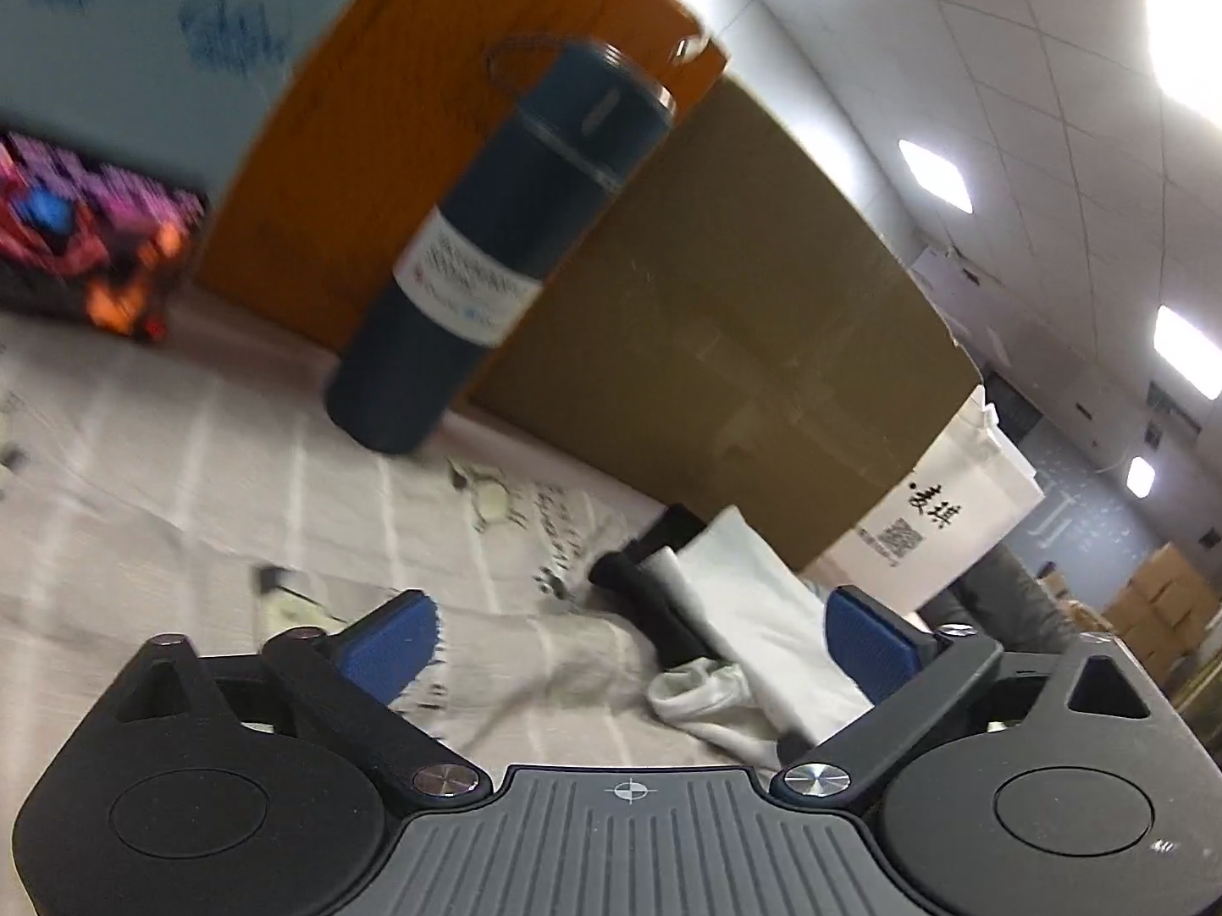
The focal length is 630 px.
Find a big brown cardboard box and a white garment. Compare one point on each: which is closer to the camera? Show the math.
Big brown cardboard box: at (732, 342), depth ≈ 44.5 cm
White garment: at (705, 697), depth ≈ 28.9 cm
Comparison: 28.9 < 44.5
Answer: white garment
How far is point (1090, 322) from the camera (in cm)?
376.8
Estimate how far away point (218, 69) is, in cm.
18.3
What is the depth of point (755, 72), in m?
3.912
